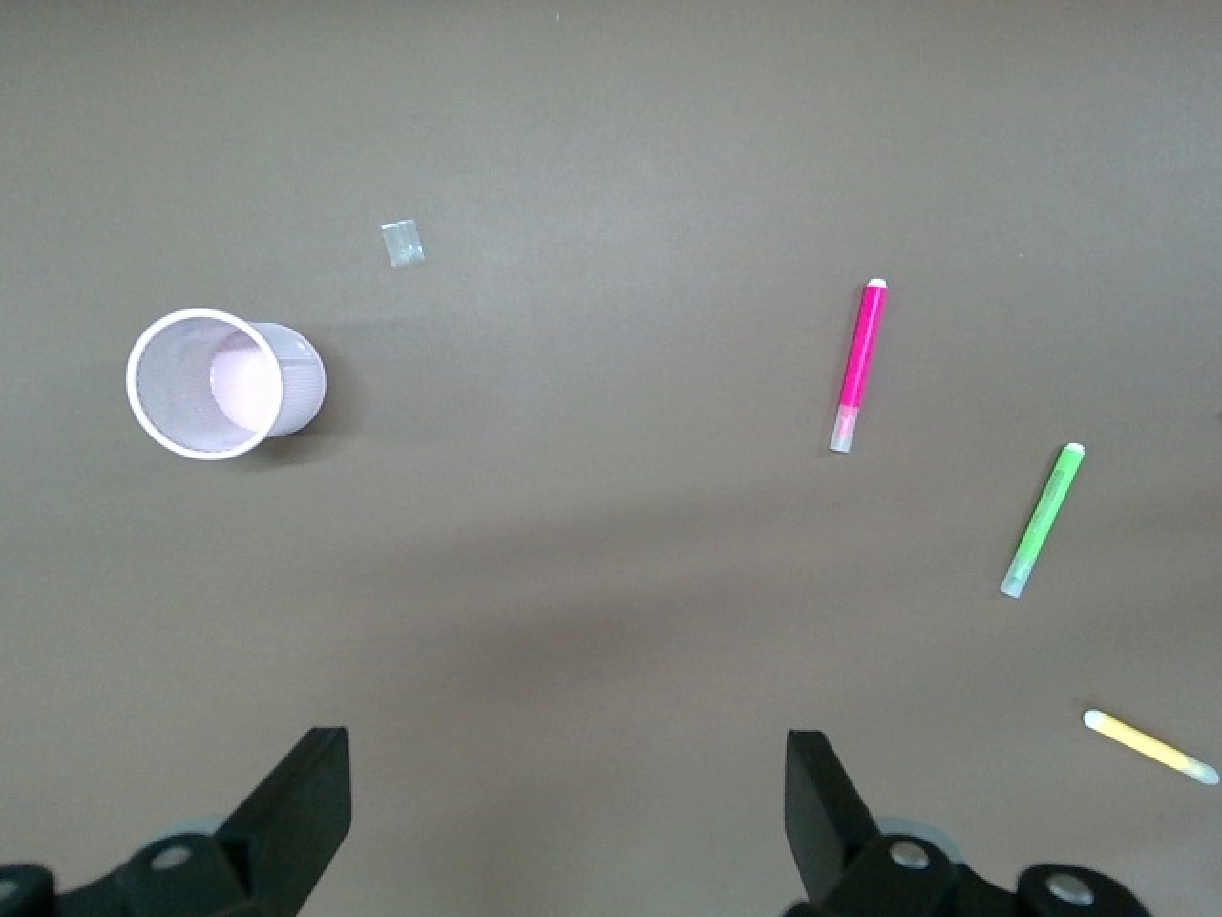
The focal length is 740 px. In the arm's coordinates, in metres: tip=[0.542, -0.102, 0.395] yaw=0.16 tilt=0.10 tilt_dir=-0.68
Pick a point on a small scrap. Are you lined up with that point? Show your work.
Small scrap: pixel (403, 241)
Spot straight below the gripper: (567, 467)
Gap right in the picture ≈ -0.108 m
Gap up in the picture ≈ 0.162 m
Picture right, in the arm's axes = (cos(yaw), sin(yaw)) = (cos(0.16), sin(0.16)) = (0.987, 0.159)
Picture up, in the arm's axes = (-sin(yaw), cos(yaw)) = (-0.159, 0.987)
Move = gap right × picture right + gap up × picture up = -0.108 × (0.987, 0.159) + 0.162 × (-0.159, 0.987) = (-0.132, 0.143) m
Goal = tip + move = (0.542, -0.102) + (-0.132, 0.143) = (0.410, 0.041) m
Distance to move = √((-0.132)² + 0.143²) = 0.195 m
Lined up (within 0.02 m)? 0.195 ≥ 0.02, so no
